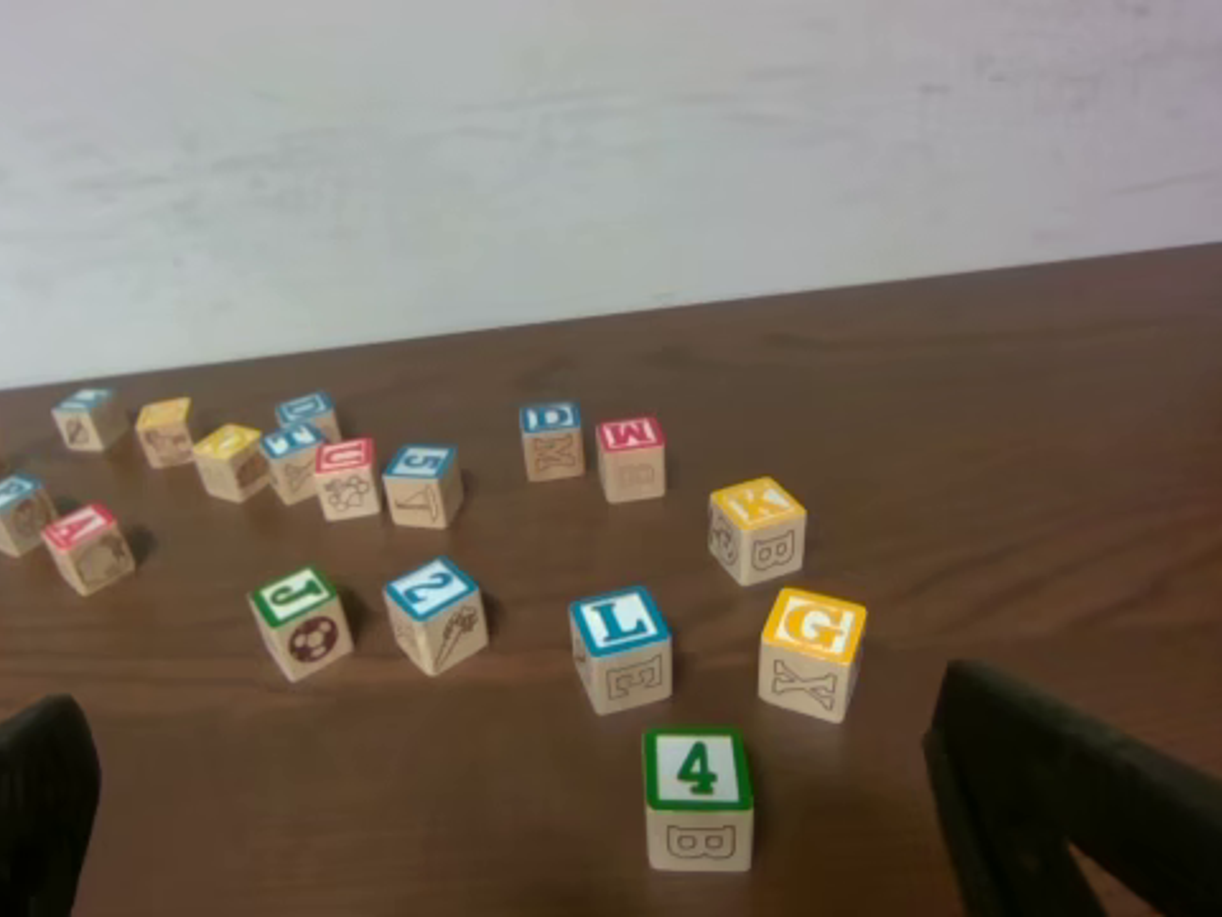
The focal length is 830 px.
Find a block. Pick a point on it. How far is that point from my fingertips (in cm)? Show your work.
Where the fingertips would meet: pixel (489, 758), depth ≈ 9.5 cm
Block: pixel (818, 622), depth ≈ 28.8 cm
Ahead = object depth - fingertip depth = 28.8 - 9.5 = 19.3 cm
Right of the fingertips ≈ 11.5 cm
Down from the fingertips ≈ 2.4 cm
Distance = √(ahead² + right² + down²) = √(19.3² + 11.5² + 2.4²) = 22.6 cm
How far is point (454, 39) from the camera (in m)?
0.527
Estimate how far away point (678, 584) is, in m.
0.359
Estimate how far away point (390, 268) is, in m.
0.604
